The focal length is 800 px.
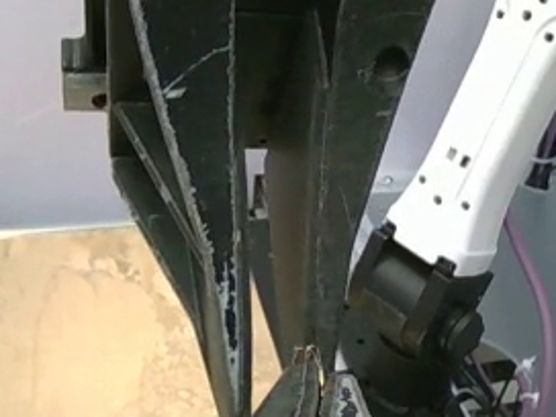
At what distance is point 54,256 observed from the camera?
709 millimetres

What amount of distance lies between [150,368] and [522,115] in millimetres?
335

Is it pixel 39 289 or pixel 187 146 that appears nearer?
pixel 187 146

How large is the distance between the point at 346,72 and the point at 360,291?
0.375 meters

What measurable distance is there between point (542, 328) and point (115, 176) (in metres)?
0.541

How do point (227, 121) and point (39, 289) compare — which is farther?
point (39, 289)

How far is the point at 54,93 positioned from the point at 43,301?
0.182 meters

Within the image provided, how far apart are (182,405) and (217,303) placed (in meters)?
0.442

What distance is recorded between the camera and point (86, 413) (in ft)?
1.885

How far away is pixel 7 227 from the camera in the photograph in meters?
0.780

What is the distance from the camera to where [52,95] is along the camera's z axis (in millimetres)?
715

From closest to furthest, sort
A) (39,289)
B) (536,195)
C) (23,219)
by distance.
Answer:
(39,289) → (23,219) → (536,195)

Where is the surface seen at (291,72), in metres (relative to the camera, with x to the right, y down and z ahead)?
(0.003, -0.030, 0.182)

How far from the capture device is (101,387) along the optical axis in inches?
23.43

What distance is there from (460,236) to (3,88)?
42.5 centimetres

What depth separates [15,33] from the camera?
2.230ft

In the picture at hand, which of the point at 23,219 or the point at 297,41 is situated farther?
the point at 23,219

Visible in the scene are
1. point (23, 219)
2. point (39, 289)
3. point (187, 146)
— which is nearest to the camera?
point (187, 146)

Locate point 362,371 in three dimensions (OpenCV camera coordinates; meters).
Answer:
(0.062, 0.118, 0.569)

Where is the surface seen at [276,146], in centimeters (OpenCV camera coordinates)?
(0.0, -1.5, 19.4)

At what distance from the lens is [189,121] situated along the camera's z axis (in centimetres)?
15.8

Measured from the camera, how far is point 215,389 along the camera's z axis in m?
0.177

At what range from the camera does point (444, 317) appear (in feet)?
1.643
